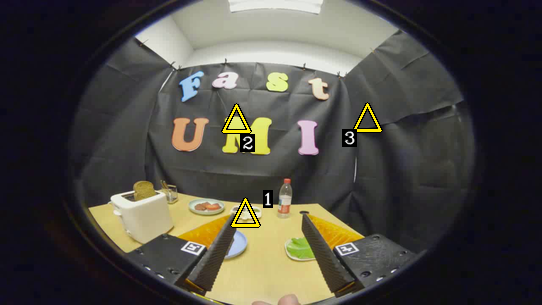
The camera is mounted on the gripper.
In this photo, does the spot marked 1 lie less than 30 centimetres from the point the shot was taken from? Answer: No.
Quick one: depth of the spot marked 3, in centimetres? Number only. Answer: 88.4
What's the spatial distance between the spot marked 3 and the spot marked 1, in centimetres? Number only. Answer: 117.0
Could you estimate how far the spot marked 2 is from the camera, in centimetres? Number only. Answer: 101.4
